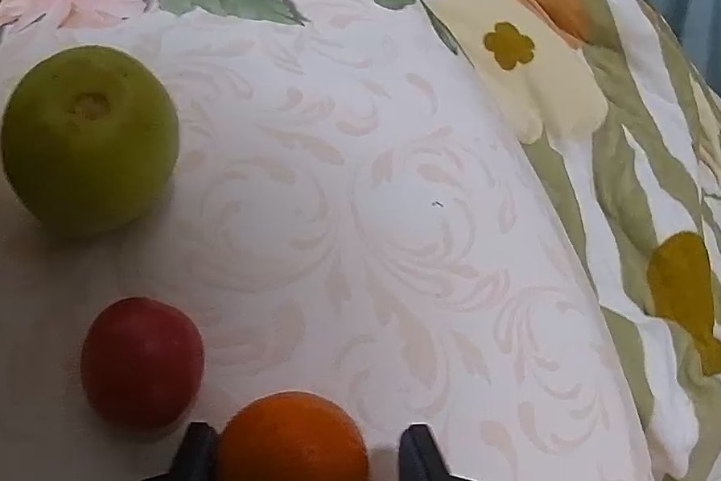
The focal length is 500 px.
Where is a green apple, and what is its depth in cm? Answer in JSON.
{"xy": [92, 126], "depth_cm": 10.6}
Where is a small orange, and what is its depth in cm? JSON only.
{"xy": [293, 456], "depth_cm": 10.1}
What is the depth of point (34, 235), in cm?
13.6
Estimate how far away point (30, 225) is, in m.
0.137
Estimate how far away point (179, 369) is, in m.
0.111
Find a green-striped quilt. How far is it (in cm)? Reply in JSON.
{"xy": [659, 184], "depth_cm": 47.6}
